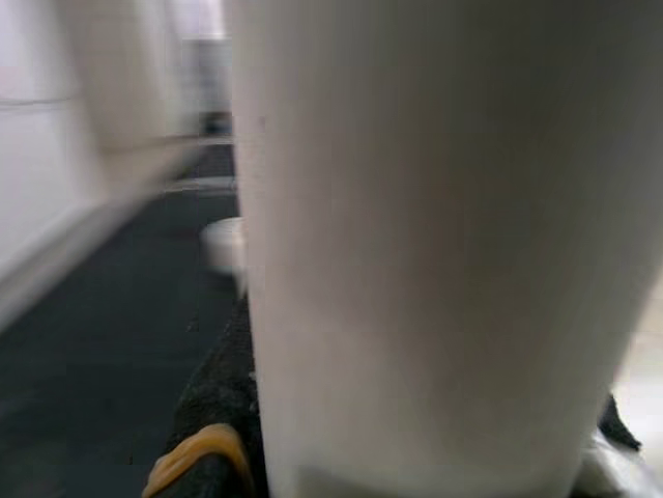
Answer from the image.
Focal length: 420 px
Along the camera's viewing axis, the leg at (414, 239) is 1.8 inches out.
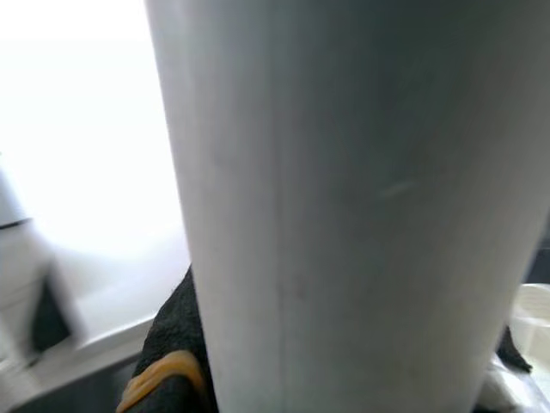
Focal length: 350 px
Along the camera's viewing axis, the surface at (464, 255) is 2.0 inches out.
